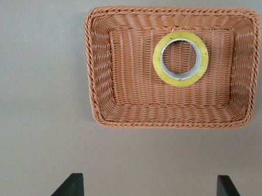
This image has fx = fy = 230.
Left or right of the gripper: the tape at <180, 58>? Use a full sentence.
With the gripper as reference, the tape at <180, 58> sits to the right.
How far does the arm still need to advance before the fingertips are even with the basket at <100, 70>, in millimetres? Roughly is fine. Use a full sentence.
The fingertips would draw even with the basket at <100, 70> after a forward move of 335 mm.
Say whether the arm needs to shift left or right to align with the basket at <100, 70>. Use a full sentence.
To grasp the basket at <100, 70>, the jaws have to slide left.
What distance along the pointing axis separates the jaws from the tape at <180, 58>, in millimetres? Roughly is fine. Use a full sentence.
Only counting the approach direction, the tape at <180, 58> is forward of the fingertip plane by 364 mm.
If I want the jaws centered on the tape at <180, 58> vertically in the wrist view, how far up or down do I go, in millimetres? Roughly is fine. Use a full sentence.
In the end effector frame, the vertical misalignment between the approach axis and the tape at <180, 58> is 129 mm up.
